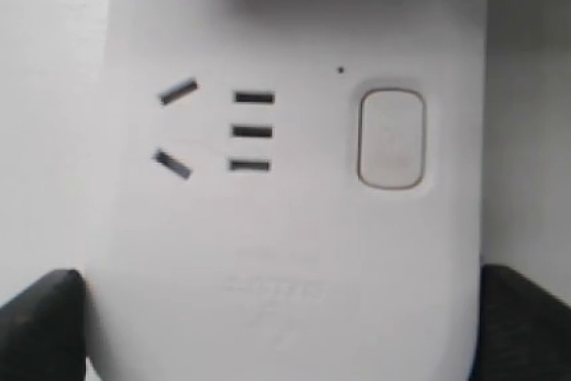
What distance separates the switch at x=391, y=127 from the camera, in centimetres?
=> 11.3 centimetres
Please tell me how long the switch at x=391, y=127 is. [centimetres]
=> 1.8 centimetres
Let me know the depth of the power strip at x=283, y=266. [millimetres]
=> 111 millimetres
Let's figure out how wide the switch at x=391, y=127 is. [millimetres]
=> 11 millimetres
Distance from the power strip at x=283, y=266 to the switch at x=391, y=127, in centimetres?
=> 3.1 centimetres
